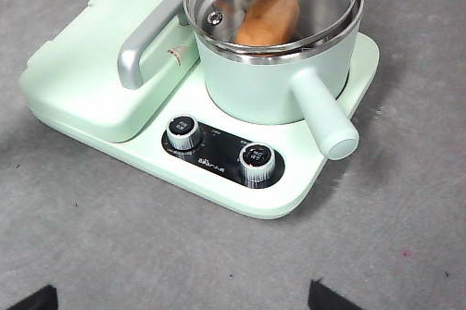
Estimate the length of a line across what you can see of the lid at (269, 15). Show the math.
Physical size ≈ 14.3 cm
Opposite edges: (188, 15), (351, 15)
Size in the image = 351 − 188 = 163 px
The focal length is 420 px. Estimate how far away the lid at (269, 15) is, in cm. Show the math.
Distance = focal length × physical size / size in the image = 420 × 14.3 / 163 = 36.8 cm
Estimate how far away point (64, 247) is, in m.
0.457
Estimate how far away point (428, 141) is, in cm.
44.6
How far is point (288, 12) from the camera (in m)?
0.389
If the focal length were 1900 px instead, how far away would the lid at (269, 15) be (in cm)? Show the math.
Distance = focal length × physical size / size in the image = 1900 × 14.3 / 163 = 166.7 cm
